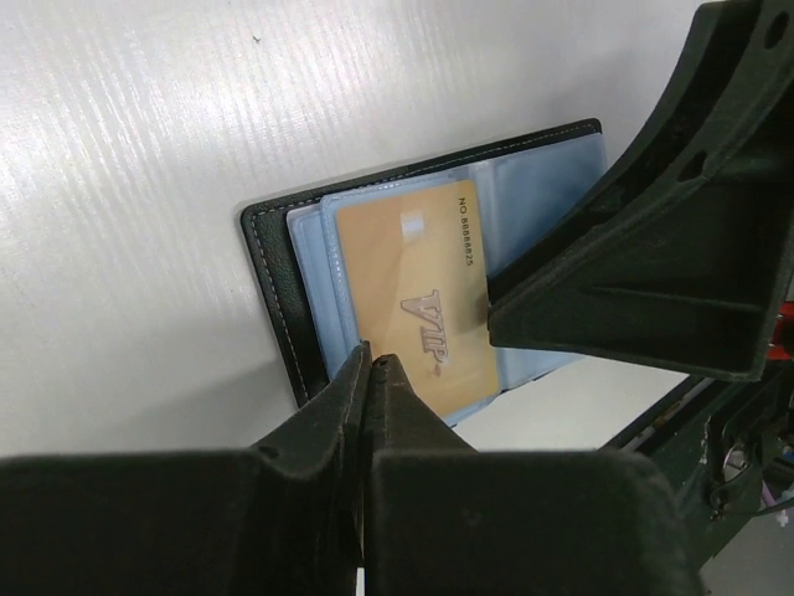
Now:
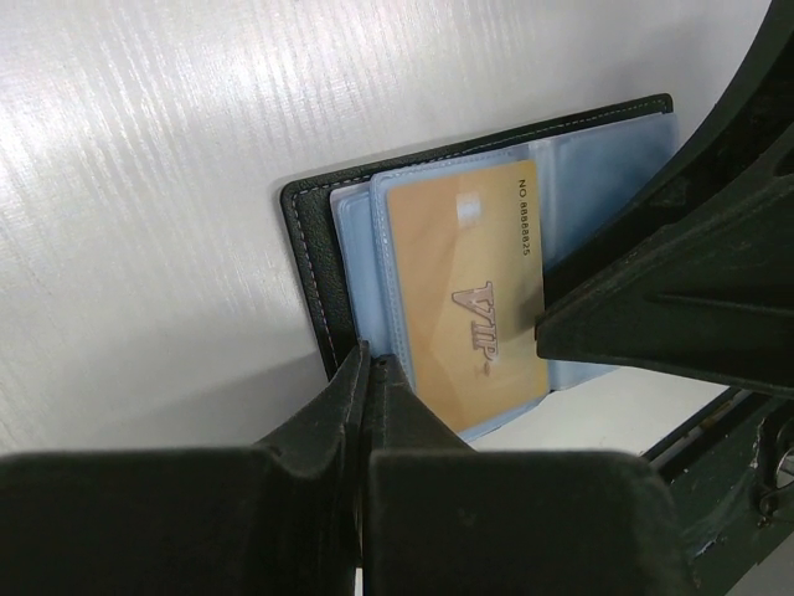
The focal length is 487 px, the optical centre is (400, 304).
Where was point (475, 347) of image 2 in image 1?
[425, 350]
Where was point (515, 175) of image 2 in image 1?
[455, 194]
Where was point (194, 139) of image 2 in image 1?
[166, 165]
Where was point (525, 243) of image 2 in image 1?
[468, 255]
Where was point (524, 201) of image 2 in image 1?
[465, 217]
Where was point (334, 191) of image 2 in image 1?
[289, 212]
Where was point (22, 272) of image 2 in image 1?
[7, 285]
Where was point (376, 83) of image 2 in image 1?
[331, 114]
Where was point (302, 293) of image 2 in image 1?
[266, 302]
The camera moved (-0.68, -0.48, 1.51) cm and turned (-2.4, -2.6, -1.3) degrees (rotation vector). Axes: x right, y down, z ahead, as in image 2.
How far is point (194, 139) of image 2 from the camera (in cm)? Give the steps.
Same point in image 1: (166, 165)
Lens distortion: small
Corrected for the turn = (166, 165) rotated by (2.4, 2.6, 1.3) degrees = (193, 141)
Parallax in y = 141 - 139 = 2 px, too small to triangulate
Depth: about 11.9 cm
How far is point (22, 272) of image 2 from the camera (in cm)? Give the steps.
Same point in image 1: (7, 285)
Lens distortion: small
Corrected for the turn = (7, 285) rotated by (2.4, 2.6, 1.3) degrees = (42, 257)
Parallax in x = 42 - 22 = 20 px
Pixels from centre = 42 - 400 = -358 px
Depth = (focal length * move right - pixels from centre * move ahead) / parallax = (487 * (-0.68) - (-358) * 1.51) / 20 = (-331.16 - (-540.58)) / 20 = 209.42 / 20 = 10.5 cm
